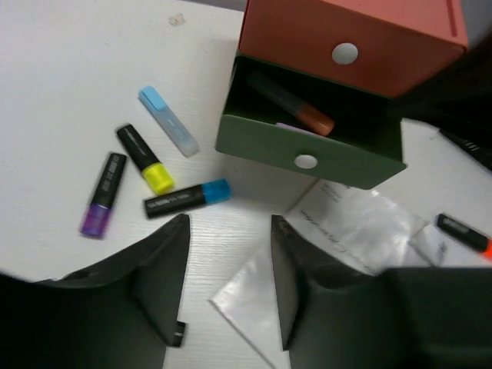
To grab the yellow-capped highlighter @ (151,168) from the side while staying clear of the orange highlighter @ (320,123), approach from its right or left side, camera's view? Left
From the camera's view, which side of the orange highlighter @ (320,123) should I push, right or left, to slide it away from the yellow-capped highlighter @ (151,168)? Left
